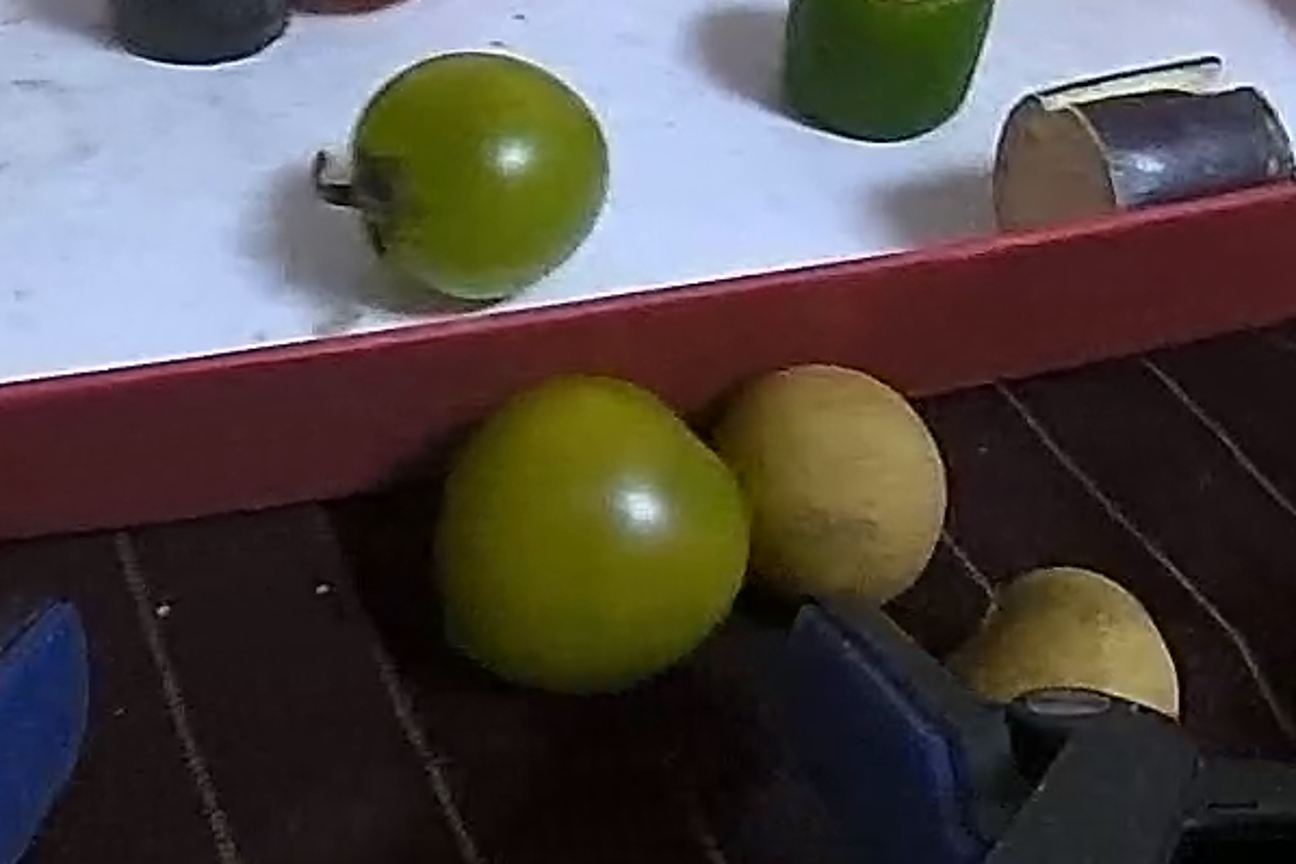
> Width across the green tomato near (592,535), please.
approximately 3.3 centimeters
